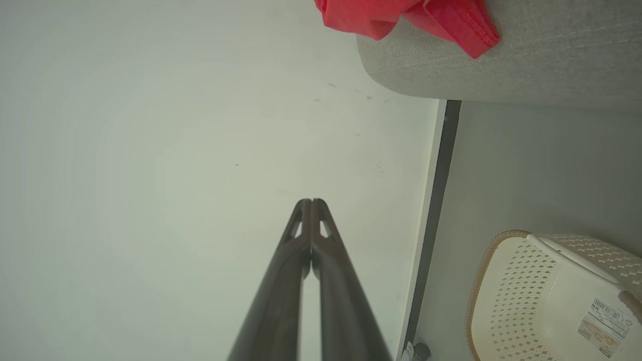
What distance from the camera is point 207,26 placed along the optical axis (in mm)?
490

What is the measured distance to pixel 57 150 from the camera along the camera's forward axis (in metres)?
0.544

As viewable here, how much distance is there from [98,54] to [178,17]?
19.0 centimetres

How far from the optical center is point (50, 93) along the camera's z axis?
0.496m

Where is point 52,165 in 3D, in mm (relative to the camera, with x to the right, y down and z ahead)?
(-650, -71, 554)

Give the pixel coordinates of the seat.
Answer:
[501,65]

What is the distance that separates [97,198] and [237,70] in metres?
0.489

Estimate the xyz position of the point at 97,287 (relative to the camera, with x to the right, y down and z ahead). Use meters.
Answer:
(-0.681, 0.279, 0.706)

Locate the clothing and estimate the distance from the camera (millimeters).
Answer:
(373,15), 161 millimeters

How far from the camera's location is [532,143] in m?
0.453

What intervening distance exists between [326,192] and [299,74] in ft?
0.973

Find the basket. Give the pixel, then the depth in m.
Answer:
(547,295), 0.434 m

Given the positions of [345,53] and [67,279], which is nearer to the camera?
[345,53]

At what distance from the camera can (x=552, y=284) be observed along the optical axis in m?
0.423

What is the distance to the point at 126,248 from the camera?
672 mm

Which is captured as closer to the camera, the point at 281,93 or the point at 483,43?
the point at 483,43

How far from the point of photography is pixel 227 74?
53.2 centimetres

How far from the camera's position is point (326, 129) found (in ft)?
1.981

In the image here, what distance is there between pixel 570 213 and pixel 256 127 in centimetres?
63.8

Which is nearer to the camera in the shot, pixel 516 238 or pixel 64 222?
pixel 516 238
